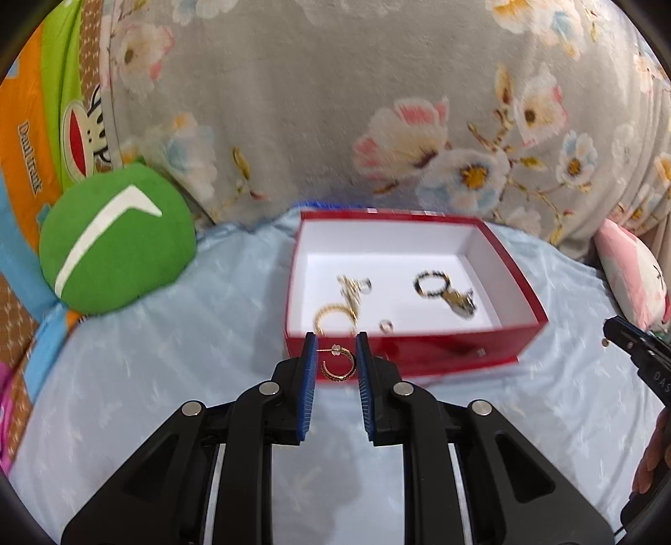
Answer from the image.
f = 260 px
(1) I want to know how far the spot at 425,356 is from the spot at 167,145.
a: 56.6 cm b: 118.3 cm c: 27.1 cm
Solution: a: 56.6 cm
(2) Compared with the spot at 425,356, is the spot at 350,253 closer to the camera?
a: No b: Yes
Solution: a: No
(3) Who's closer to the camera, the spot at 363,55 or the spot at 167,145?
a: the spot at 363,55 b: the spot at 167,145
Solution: a: the spot at 363,55
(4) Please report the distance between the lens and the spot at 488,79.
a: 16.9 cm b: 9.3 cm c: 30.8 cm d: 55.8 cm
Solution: c: 30.8 cm
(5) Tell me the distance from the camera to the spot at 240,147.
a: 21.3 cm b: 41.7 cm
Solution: b: 41.7 cm
